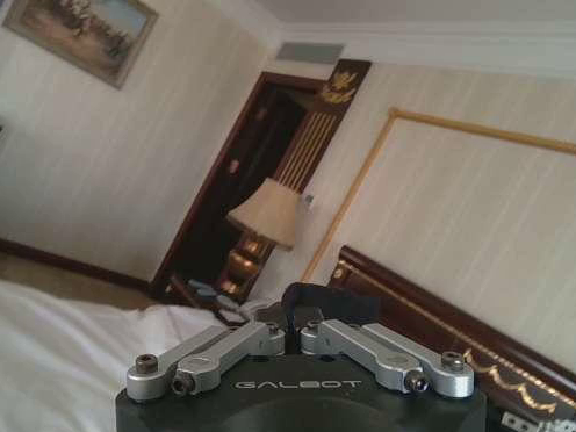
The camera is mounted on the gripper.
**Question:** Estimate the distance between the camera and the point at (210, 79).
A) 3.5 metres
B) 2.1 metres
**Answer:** A) 3.5 metres

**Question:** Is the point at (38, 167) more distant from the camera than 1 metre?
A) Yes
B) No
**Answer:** A) Yes

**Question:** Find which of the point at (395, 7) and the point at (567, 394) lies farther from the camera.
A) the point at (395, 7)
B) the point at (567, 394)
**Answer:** A) the point at (395, 7)

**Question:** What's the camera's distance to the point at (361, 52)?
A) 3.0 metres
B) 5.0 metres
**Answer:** A) 3.0 metres

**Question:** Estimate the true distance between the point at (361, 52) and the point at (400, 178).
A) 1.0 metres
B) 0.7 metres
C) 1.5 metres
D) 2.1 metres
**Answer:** A) 1.0 metres

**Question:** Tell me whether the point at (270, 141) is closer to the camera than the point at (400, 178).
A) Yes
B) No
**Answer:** B) No

